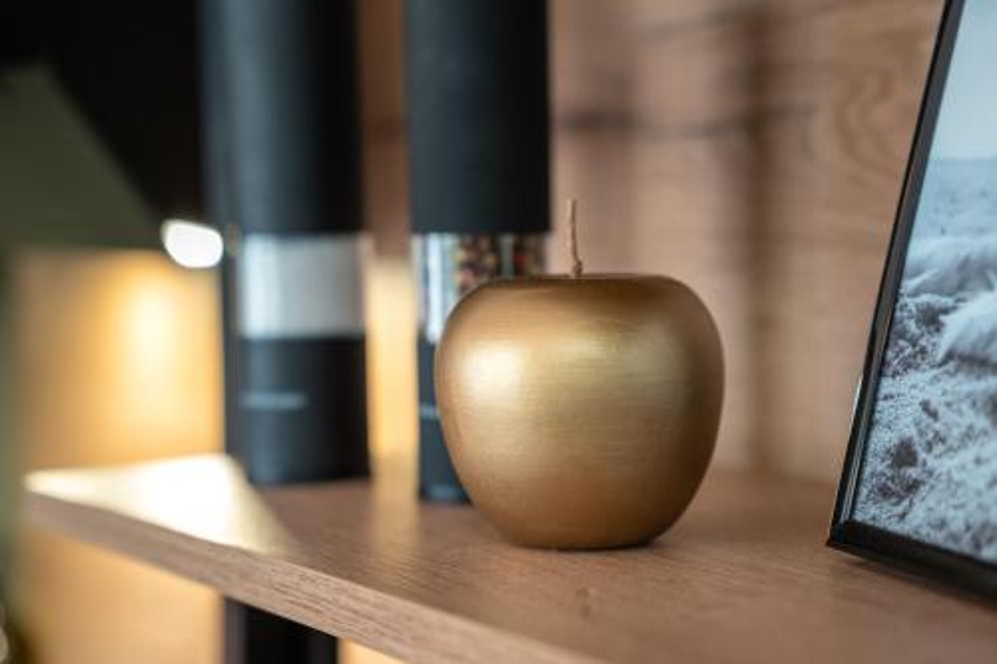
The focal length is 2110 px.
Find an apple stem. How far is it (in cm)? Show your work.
Pixel: (573, 240)
Opposite edges: (571, 198), (575, 278)
Size in the image = √((575 − 571)² + (278 − 198)²) = 80 px
Physical size ≈ 2.4 cm
Depth = focal length × physical size ÷ size in the image = 2110 × 2.4 ÷ 80 = 63.3 cm
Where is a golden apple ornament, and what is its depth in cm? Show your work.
Pixel: (579, 405)
Opposite edges: (439, 361), (714, 441)
Size in the image = √((714 − 439)² + (441 − 361)²) = 286 px
Physical size ≈ 8.3 cm
Depth = focal length × physical size ÷ size in the image = 2110 × 8.3 ÷ 286 = 61.2 cm
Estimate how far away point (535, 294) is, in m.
0.613
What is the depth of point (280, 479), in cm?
79.4
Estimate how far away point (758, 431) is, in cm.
78.1
